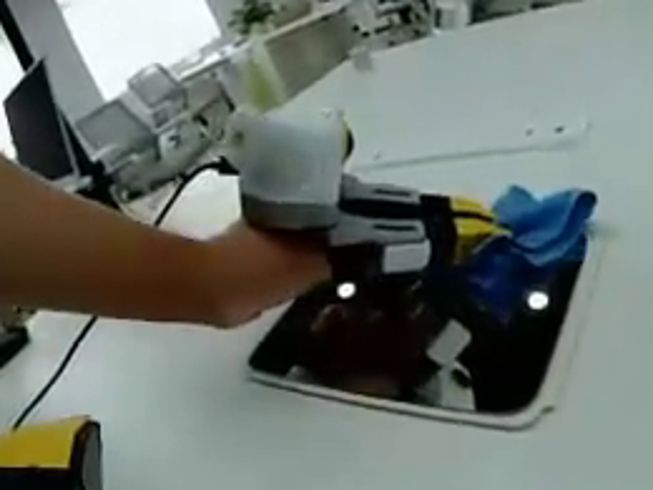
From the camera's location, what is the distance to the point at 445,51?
37.73 inches

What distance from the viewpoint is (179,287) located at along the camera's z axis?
31.4 centimetres

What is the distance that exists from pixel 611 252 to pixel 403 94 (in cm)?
57.1

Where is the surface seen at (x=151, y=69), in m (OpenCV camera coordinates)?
(-1.467, -1.411, 4.027)

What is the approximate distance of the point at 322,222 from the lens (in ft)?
1.06

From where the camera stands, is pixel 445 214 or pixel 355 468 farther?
pixel 445 214

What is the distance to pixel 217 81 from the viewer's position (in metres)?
4.41

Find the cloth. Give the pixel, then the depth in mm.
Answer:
(548, 214), 334 mm

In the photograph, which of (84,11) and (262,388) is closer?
(262,388)

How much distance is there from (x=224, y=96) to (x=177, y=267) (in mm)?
4389

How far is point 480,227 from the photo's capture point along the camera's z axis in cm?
34.3

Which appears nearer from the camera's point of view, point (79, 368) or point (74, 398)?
point (74, 398)

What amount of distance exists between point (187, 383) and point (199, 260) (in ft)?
0.47

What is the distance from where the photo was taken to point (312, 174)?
31.0 centimetres

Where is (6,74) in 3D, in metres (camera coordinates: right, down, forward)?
(-2.698, -1.321, 3.636)

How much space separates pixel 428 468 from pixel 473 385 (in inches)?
2.13

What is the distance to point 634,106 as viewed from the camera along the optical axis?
447 mm

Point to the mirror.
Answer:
[531,350]

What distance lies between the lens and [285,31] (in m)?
3.88
